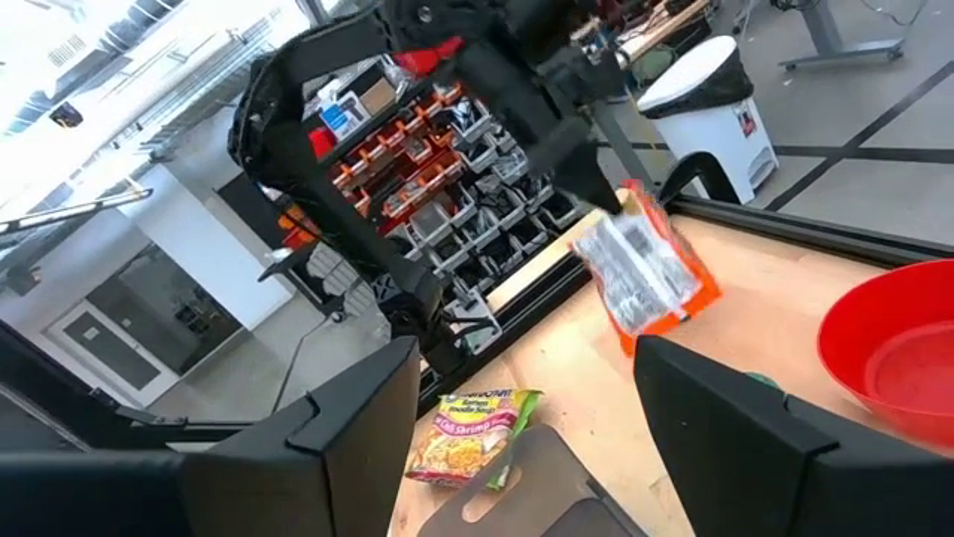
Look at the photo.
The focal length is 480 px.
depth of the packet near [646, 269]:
45.9 centimetres
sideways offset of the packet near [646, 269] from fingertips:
14.7 centimetres right
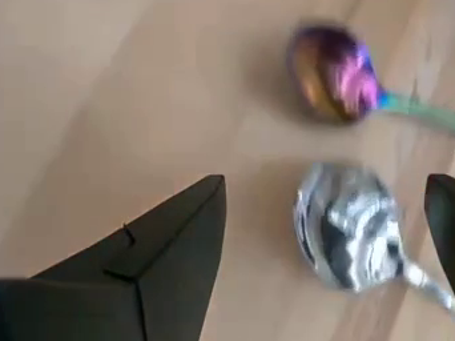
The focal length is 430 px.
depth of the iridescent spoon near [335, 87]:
14.8 centimetres
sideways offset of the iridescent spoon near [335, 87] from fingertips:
0.7 centimetres right
